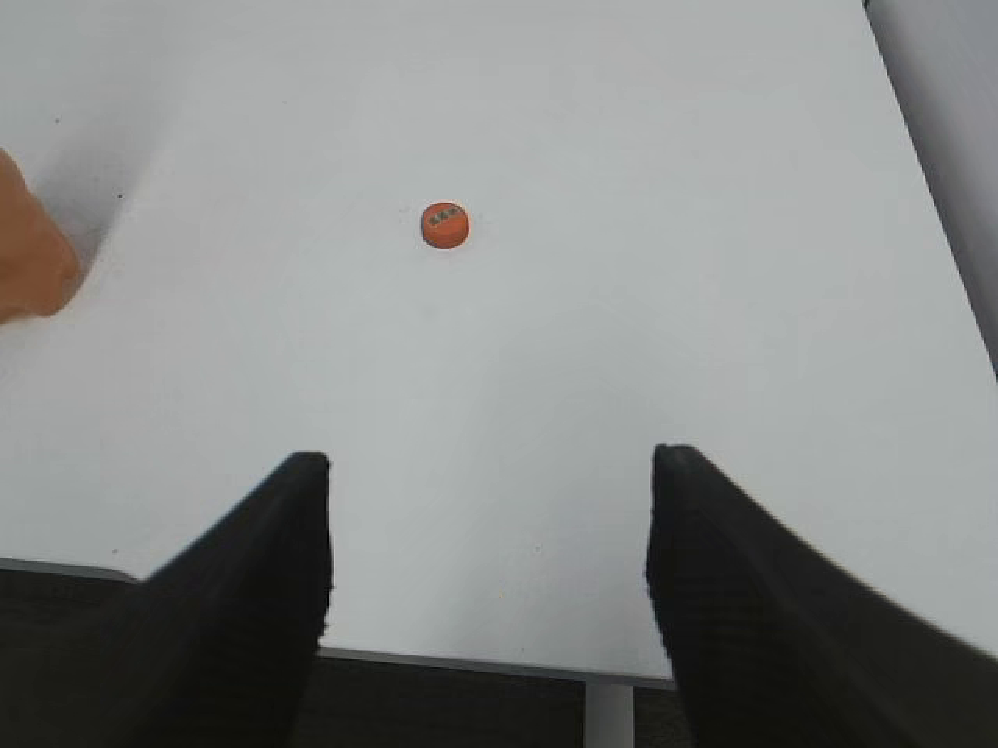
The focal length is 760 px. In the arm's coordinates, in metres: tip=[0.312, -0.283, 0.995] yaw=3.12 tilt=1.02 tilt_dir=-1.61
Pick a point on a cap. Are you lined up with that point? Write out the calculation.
Cap: at (445, 226)
Where the gripper would land if lowered vertically: (467, 729)
Gap right in the picture ≈ -0.016 m
Gap up in the picture ≈ 0.270 m
Picture right, in the arm's axes = (cos(yaw), sin(yaw)) = (cos(3.12), sin(3.12)) = (-1.000, 0.022)
Picture up, in the arm's axes = (-sin(yaw), cos(yaw)) = (-0.022, -1.000)
Move = gap right * picture right + gap up * picture up = -0.016 * (-1.000, 0.022) + 0.270 * (-0.022, -1.000) = (0.010, -0.270) m
Goal = tip + move = (0.312, -0.283) + (0.010, -0.270) = (0.322, -0.553) m
Distance to move = sqrt(0.010^2 + (-0.270)^2) = 0.270 m
Lined up (within 0.02 m)? 0.270 >= 0.02, so no
